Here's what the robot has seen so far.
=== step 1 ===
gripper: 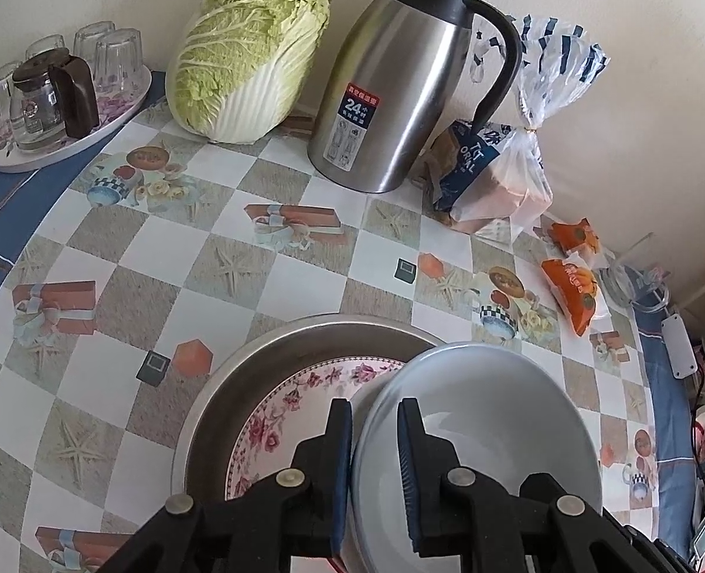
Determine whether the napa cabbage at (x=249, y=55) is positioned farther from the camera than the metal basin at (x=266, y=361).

Yes

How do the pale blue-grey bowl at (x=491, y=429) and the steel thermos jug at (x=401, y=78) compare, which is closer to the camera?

The pale blue-grey bowl

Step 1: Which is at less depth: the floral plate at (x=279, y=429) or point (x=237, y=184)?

The floral plate at (x=279, y=429)

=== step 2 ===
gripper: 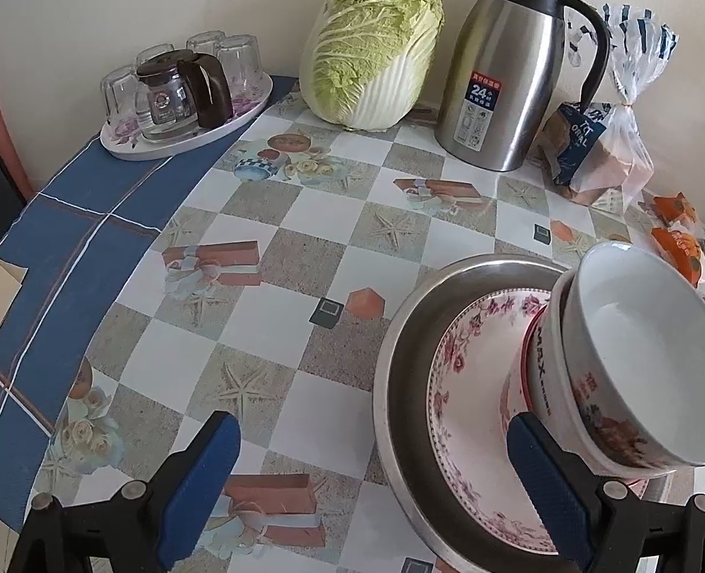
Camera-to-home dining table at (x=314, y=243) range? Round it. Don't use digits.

Thirty-one centimetres

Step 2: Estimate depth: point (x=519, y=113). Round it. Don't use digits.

Thirty-three centimetres

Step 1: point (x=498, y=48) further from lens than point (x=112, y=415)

Yes

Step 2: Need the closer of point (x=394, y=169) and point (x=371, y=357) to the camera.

Point (x=371, y=357)

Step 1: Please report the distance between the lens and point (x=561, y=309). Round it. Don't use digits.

Forty centimetres

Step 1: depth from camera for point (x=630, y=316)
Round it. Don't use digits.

Forty-six centimetres

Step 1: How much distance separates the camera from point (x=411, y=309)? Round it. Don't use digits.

Thirty-two centimetres

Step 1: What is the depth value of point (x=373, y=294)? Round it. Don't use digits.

Thirty-two centimetres

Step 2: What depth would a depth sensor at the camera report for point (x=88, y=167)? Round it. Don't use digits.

Thirty-eight centimetres

